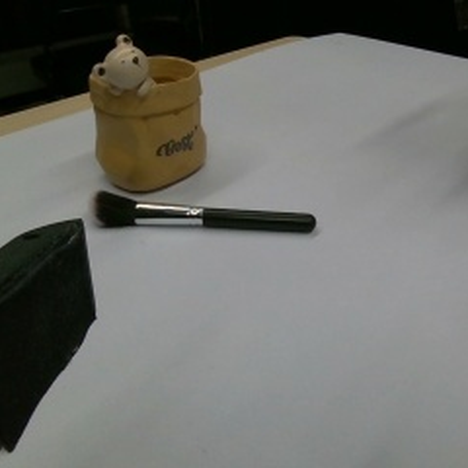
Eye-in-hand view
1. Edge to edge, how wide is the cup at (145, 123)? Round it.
0.07 m
